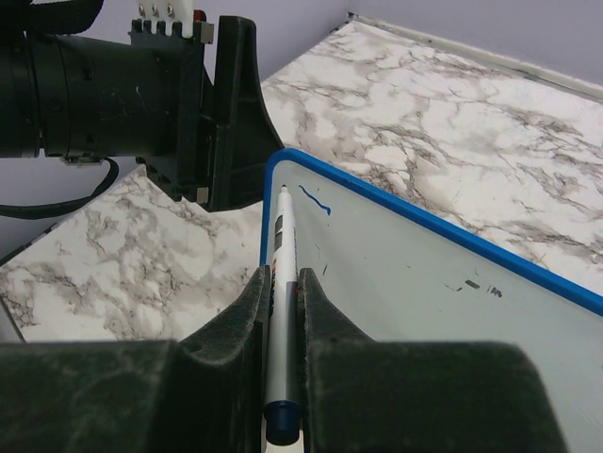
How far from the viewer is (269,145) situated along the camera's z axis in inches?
9.00

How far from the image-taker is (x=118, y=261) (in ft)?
1.449

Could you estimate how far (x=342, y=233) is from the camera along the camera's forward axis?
20.0 cm

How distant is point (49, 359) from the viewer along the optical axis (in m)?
0.034

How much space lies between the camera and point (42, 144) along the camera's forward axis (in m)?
0.163

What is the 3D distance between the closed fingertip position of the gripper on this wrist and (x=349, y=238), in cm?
6.0

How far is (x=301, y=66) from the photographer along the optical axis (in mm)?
625

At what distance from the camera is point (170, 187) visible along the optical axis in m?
0.210

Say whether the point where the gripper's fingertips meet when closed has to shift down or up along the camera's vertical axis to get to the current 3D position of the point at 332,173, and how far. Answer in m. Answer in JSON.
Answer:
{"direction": "up", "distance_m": 0.048}

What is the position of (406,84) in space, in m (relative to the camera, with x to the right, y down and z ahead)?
(0.157, -0.222, 0.564)

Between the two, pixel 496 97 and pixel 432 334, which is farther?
pixel 496 97

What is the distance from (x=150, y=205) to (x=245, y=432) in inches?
18.06

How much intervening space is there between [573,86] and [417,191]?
0.301 meters

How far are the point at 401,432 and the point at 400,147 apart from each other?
1.611 ft

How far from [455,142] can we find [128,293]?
1.459 feet

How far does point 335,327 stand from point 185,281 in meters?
0.355

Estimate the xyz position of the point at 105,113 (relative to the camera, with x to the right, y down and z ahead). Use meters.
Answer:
(-0.092, -0.053, 0.168)

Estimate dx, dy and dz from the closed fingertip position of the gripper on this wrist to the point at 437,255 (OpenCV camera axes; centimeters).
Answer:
(6.7, -0.8, 2.1)

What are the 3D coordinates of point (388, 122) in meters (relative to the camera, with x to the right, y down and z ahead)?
(0.119, -0.151, 0.520)

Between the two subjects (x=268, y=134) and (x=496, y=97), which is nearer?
(x=268, y=134)

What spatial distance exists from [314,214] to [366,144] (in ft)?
1.054

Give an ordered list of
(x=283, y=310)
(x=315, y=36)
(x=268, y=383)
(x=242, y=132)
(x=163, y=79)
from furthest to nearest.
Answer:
1. (x=315, y=36)
2. (x=242, y=132)
3. (x=163, y=79)
4. (x=283, y=310)
5. (x=268, y=383)

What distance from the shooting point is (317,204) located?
203mm

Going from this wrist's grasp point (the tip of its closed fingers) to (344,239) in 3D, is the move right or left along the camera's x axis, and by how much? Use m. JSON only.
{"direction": "right", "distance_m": 0.027}

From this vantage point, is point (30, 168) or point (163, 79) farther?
point (30, 168)

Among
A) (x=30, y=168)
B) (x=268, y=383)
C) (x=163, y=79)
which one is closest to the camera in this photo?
(x=268, y=383)

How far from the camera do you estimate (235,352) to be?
2.88 inches
